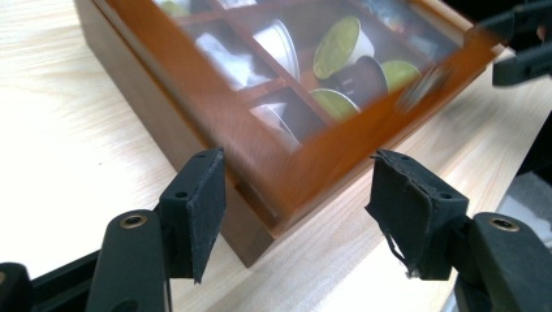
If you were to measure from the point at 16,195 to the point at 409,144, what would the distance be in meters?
0.260

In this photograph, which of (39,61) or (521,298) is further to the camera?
(39,61)

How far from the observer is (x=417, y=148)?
23.8 cm

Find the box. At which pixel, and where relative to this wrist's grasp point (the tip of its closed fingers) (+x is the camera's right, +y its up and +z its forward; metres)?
(195, 103), offset (-0.038, 0.026, -0.012)

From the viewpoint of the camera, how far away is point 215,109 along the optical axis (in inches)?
3.96

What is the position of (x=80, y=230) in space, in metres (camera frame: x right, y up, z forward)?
(-0.093, -0.036, 0.133)

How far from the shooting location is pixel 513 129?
30.3 cm

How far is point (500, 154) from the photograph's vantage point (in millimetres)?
270

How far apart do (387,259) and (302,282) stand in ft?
0.192

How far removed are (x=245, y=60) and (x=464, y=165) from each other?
210 millimetres

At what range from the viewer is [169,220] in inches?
2.67

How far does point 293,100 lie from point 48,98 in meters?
0.147

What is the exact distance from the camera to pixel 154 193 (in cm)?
15.4

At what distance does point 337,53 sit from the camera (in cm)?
19.2

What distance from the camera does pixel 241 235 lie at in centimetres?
13.0

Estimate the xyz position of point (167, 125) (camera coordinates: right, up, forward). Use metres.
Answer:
(-0.054, 0.015, 0.139)

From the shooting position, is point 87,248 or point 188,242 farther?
point 87,248

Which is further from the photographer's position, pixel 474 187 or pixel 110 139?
pixel 474 187
